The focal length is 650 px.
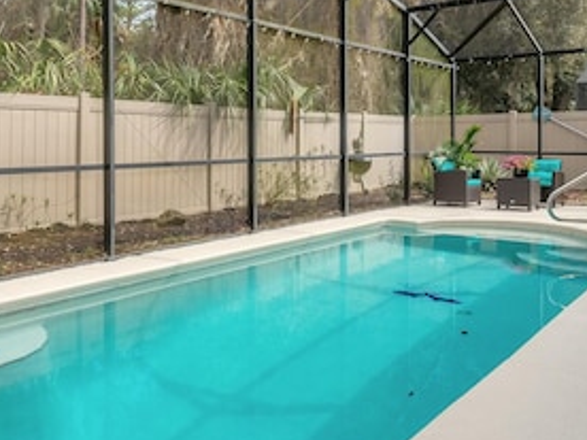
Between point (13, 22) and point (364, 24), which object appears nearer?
point (13, 22)

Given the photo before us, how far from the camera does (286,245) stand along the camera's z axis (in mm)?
7836

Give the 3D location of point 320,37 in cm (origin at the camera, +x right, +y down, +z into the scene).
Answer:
(38, -270, 932)

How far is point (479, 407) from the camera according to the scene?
3.00m

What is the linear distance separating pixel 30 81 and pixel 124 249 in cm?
197

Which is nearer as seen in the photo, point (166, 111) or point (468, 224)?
point (166, 111)

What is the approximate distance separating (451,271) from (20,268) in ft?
14.3

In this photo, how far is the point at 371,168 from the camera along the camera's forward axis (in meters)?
11.2

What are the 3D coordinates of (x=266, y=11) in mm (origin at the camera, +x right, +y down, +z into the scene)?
(-363, -2824, 8507)

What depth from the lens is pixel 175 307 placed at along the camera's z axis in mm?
5549

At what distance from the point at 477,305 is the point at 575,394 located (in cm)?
275

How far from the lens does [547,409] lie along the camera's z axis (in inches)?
118

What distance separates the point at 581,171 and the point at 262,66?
671 cm

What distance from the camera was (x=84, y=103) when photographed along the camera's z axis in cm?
658

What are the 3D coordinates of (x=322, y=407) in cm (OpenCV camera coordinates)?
(15, 101, 378)

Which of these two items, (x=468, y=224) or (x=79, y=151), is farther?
(x=468, y=224)

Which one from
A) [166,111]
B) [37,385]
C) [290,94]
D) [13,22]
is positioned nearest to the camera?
[37,385]

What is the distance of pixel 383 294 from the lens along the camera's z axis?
6.17 metres

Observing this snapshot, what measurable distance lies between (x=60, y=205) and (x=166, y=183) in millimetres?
1528

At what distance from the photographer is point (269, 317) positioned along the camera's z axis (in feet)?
17.8

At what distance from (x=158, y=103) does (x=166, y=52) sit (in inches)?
24.5

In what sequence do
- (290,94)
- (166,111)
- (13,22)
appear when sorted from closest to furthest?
(13,22)
(166,111)
(290,94)

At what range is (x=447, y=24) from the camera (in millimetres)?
11740
